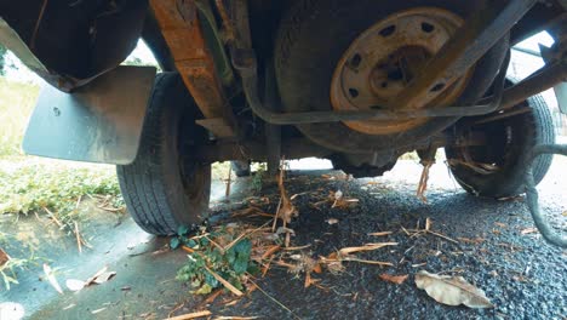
[request] How far does the truck wheel at (x=166, y=164) sit from the mud flap at (x=92, y=119)? No need to be exact.
[reply] Roughly 31 cm.
[request] Let me know the length of the rusty wheel rim. No need to be exact.
[reply] Around 43 cm, longest side.
[request] Compare the real-world size of the truck wheel at (x=166, y=164) and the mud flap. Which is larger?
[reply] The truck wheel, by longest dimension.
[request] If I'm looking through this camera, how far away is the truck wheel at (x=166, y=164)? No need to be exact.
[reply] Somewhere near 139 cm.
